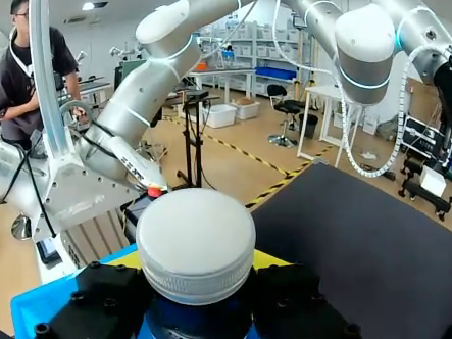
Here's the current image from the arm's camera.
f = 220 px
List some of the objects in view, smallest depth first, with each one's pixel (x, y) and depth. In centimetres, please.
black tripod stand: [193, 98]; 112.0 cm
white table: [330, 93]; 165.8 cm
black office chair: [291, 108]; 220.0 cm
white table: [197, 75]; 261.7 cm
white storage bin: [222, 115]; 276.6 cm
white storage bin: [370, 123]; 288.8 cm
white storage bin: [243, 112]; 299.3 cm
blue storage bin: [272, 71]; 379.6 cm
white storage bin: [262, 51]; 398.0 cm
white storage bin: [239, 84]; 456.5 cm

